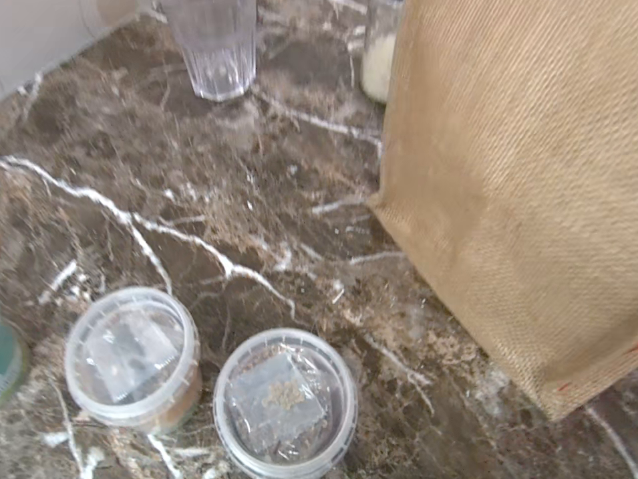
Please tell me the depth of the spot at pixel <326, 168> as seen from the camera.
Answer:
about 38.5 cm
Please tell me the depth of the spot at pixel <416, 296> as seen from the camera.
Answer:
about 31.8 cm
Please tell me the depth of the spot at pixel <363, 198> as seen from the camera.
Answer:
about 36.7 cm
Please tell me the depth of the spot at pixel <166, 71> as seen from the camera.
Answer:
about 45.6 cm
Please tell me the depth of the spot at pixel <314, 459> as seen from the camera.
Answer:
about 19.5 cm
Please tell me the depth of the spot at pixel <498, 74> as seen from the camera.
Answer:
about 22.5 cm
